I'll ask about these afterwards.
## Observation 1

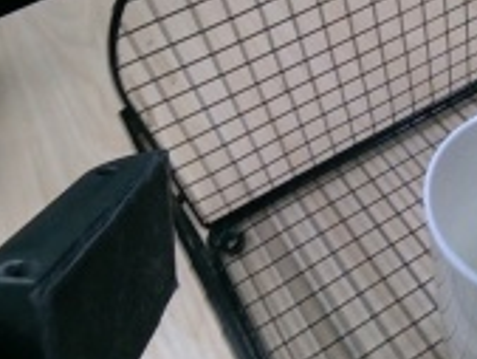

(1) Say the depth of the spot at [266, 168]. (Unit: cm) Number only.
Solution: 33.5
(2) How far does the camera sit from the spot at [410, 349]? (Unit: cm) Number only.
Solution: 26.3
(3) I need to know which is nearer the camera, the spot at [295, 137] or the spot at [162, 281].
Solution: spot at [162, 281]
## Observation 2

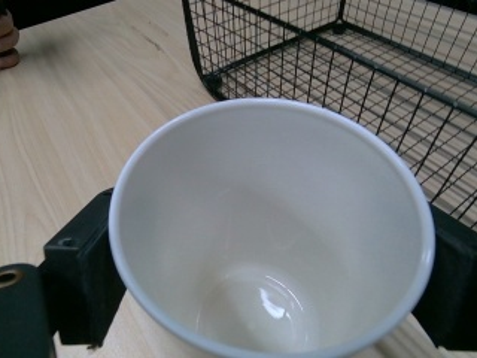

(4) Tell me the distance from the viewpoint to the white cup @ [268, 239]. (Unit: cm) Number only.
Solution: 12.2
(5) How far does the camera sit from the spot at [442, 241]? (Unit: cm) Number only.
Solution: 7.1
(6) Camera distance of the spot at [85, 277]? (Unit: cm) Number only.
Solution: 6.3
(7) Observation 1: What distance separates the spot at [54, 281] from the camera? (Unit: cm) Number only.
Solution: 6.7
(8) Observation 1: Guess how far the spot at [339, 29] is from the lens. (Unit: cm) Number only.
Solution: 40.8
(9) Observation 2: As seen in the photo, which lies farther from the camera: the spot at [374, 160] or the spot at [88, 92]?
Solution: spot at [88, 92]
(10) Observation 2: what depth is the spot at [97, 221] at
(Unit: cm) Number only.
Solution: 7.2
